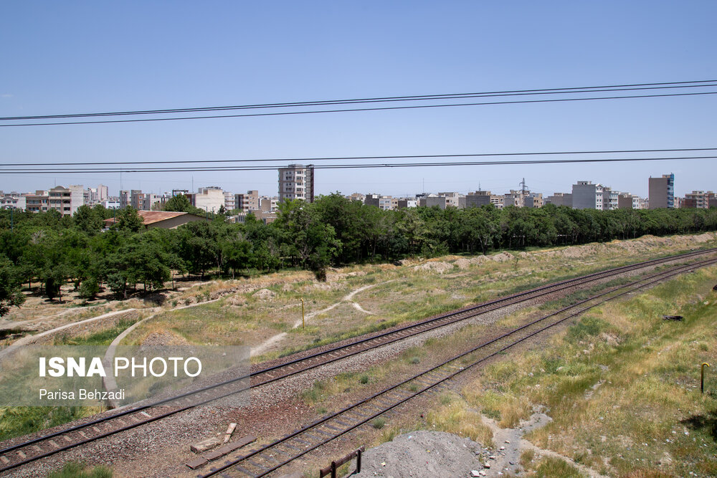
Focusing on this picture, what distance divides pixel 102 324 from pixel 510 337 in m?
21.5

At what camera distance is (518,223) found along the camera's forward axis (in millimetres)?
73938

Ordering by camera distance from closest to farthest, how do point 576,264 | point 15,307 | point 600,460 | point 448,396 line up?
point 600,460
point 448,396
point 15,307
point 576,264

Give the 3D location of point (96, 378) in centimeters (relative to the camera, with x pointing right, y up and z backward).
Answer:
(-837, -444, -1398)

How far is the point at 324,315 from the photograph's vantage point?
25.9 meters

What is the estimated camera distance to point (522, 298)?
2673 cm

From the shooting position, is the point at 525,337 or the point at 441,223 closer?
the point at 525,337

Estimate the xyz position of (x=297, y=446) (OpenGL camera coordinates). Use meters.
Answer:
(-1.35, -4.57, -9.65)

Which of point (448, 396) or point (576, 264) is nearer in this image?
point (448, 396)

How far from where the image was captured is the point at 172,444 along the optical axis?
31.7ft

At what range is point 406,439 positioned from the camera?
9500mm

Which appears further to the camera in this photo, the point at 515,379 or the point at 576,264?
the point at 576,264

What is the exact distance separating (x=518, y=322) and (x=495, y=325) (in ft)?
4.50

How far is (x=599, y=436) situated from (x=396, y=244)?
154ft

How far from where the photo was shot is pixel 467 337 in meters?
18.2

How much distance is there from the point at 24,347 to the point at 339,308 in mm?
16465

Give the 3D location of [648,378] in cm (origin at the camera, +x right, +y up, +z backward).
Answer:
(899, -431, -1356)

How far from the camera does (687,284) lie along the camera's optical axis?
1258 inches

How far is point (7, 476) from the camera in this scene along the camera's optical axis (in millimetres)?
8258

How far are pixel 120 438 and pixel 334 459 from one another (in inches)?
191

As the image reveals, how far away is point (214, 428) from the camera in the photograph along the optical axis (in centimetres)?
1041

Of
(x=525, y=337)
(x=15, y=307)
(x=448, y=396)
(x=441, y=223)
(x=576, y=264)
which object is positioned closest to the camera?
(x=448, y=396)

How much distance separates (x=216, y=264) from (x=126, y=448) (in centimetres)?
3737
